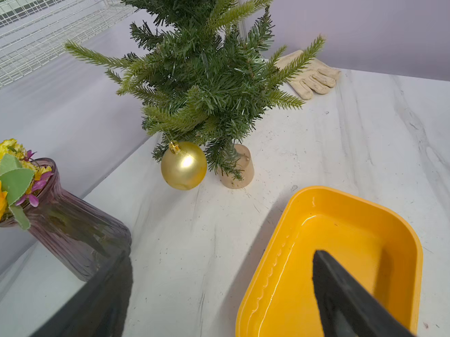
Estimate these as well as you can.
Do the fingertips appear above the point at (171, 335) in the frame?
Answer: yes
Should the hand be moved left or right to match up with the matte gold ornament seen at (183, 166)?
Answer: left
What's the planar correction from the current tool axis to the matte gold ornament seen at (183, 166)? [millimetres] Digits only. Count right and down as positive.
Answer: -48, 64
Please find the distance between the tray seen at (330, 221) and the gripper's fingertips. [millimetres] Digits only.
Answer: 347
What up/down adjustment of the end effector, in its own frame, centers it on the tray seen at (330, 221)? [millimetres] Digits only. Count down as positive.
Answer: 205
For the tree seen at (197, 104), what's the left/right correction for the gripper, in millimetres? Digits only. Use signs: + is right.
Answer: -33
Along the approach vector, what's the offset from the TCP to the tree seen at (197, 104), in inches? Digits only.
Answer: 7.8
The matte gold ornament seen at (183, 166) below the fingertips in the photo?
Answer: no
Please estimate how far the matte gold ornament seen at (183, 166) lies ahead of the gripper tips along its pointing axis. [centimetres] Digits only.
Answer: 16.1
